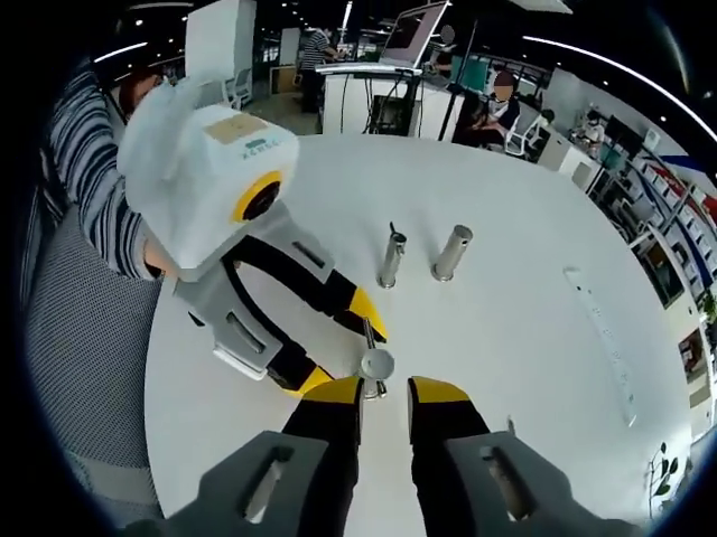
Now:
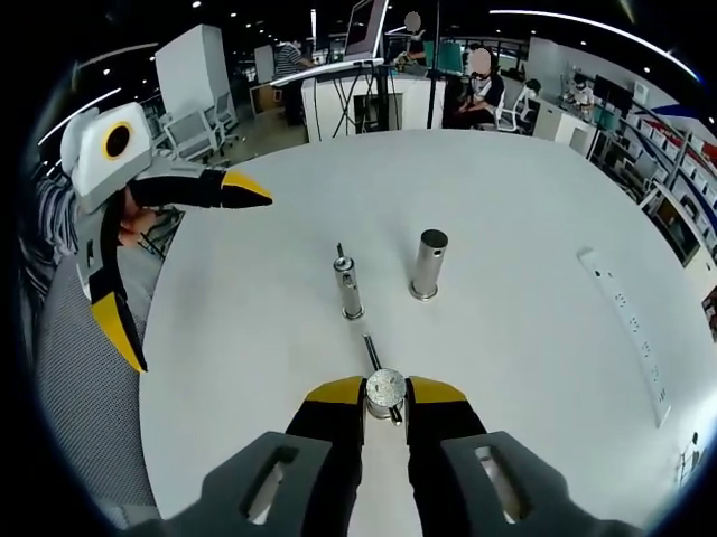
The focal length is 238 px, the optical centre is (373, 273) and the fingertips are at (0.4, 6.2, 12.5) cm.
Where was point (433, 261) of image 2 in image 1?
[459, 249]
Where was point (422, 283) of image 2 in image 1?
[444, 267]
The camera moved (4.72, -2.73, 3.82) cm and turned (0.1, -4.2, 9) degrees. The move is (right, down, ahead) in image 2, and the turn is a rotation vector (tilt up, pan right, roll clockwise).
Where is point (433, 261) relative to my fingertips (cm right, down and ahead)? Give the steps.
In image 1: (459, 249)
Lens distortion: too large to triangulate
Estimated depth ≈ 16.9 cm
Right of the camera = (x - centre x) × depth / focal length = (433 - 373) × 16.9 / 238 = 4.3 cm
Down from the camera = (y - centre y) × depth / focal length = (261 - 273) × 16.9 / 238 = -0.9 cm
Offset = (right, down, depth) - fingertips = (4.3, -0.9, 16.9) - (0.4, 6.2, 12.5) = (3.9, -7.1, 4.4) cm
Between the fingers? no
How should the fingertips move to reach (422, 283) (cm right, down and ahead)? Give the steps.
In image 1: (444, 267)
Lens distortion: small
With the camera's turn undone = (444, 267) rotated by (-0.1, 4.2, -9) degrees = (462, 255)
Parallax in x = 462 - 422 = 40 px
Pixels from centre = 462 - 373 = 89 px
Depth = (focal length × move right - pixels from centre × move ahead) / parallax = (238 × 4.72 - 89 × 3.82) / 40 = (1123.36 - 339.98) / 40 = 783.38 / 40 = 19.6 cm
Right of the camera ≈ 4.2 cm
Down from the camera ≈ 0.8 cm
Offset = (right, down, depth) - fingertips = (4.2, 0.8, 19.6) - (0.4, 6.2, 12.5) = (3.8, -5.4, 7.1) cm
Between the fingers? no
